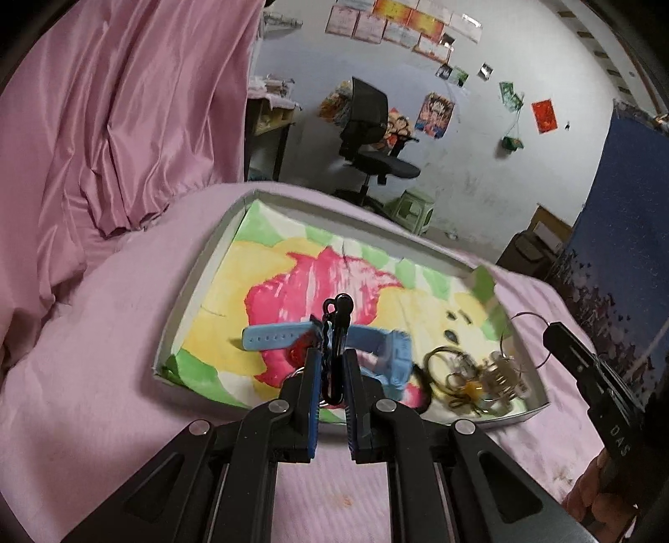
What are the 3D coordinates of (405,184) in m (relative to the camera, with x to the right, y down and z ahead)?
(0.609, -0.861, 1.897)

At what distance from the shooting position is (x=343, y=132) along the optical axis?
4.446 ft

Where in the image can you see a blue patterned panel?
(619, 251)

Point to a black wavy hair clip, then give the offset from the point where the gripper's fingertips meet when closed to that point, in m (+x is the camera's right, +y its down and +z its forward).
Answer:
(337,322), offset (0.004, -0.019, -0.001)

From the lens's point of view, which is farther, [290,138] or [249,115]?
[290,138]

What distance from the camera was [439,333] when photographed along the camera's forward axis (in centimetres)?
25.1

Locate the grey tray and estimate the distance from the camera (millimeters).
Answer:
(201, 267), 171 millimeters

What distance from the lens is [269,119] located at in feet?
3.43

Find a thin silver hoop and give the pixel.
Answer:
(523,338)

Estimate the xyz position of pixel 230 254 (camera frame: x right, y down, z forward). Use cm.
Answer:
(-9.3, -3.4, 22.5)

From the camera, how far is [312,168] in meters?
1.85

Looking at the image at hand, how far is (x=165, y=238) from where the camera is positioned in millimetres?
230

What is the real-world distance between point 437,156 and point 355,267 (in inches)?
79.35

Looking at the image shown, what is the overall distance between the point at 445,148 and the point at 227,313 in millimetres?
2188

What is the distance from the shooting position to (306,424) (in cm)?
7.0

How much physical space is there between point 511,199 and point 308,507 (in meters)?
2.74

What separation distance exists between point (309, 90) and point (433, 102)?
0.95m

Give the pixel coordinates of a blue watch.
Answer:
(376, 343)

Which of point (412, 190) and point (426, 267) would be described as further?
point (412, 190)

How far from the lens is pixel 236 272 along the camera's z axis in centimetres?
21.2

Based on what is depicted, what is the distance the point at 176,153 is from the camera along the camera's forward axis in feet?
1.77

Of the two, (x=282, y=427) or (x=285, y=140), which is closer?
(x=282, y=427)
